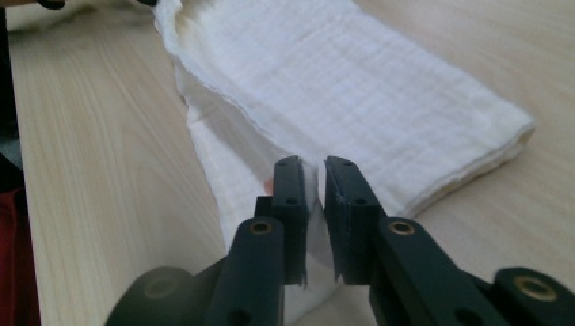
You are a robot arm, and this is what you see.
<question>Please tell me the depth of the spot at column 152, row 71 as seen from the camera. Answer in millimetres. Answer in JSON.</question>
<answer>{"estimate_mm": 228}</answer>
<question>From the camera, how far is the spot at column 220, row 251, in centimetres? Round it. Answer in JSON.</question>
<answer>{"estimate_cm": 13}</answer>
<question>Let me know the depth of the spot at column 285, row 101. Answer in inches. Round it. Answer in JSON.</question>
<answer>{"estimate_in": 7}</answer>
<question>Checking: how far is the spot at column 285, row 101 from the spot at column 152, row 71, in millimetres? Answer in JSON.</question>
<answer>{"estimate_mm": 124}</answer>
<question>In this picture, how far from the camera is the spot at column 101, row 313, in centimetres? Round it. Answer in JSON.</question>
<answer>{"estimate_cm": 13}</answer>
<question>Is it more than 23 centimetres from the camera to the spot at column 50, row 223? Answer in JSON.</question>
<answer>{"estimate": false}</answer>
